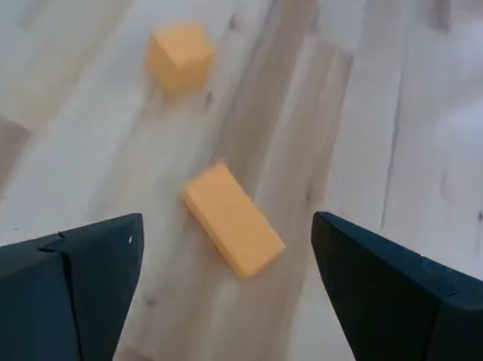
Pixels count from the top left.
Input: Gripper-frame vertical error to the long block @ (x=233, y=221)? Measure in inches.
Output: Down: 1.6 inches
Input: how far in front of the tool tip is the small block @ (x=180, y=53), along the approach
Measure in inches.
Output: 5.1 inches
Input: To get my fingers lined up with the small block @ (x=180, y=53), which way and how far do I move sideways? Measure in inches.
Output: Left: 0.8 inches
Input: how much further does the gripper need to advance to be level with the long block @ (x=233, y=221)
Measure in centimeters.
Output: 8.0 centimeters
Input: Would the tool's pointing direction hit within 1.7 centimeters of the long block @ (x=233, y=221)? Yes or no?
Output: No
